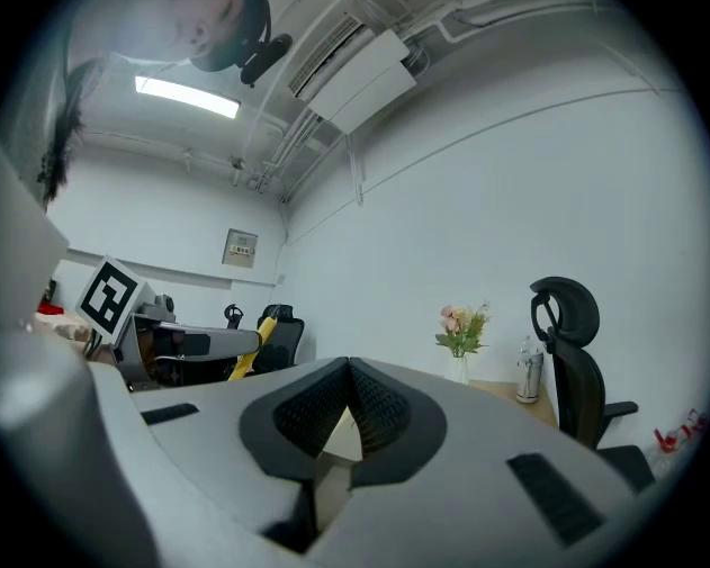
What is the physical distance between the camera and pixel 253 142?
1684mm

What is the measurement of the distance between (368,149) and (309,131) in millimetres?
815

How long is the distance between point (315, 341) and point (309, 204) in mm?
1804

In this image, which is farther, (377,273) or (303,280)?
(303,280)

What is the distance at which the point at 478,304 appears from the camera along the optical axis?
729mm

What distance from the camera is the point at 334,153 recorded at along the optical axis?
1.84m

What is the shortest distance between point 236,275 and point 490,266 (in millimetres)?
2789

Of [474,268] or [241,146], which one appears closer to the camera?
[474,268]

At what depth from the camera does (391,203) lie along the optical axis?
119.1 cm

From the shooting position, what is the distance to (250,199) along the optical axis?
2297mm

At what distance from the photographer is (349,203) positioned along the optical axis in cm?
155.3

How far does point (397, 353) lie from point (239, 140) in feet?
10.15

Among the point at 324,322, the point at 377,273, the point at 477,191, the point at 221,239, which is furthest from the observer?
the point at 221,239

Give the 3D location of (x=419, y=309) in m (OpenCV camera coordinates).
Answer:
(0.379, 0.154, 0.965)

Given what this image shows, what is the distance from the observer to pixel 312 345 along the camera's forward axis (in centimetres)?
173.6

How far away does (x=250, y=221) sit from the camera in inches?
90.90

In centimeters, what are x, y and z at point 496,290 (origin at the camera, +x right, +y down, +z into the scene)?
(67.1, 3.8, 67.1)

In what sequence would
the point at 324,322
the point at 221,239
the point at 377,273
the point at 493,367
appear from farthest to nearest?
the point at 221,239, the point at 324,322, the point at 377,273, the point at 493,367

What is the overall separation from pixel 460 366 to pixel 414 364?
607 mm

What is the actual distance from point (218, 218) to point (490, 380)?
3272 mm

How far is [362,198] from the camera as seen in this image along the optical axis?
1.42 metres

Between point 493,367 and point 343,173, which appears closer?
point 493,367

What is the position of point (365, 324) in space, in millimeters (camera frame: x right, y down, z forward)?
(76, 305, 1254)
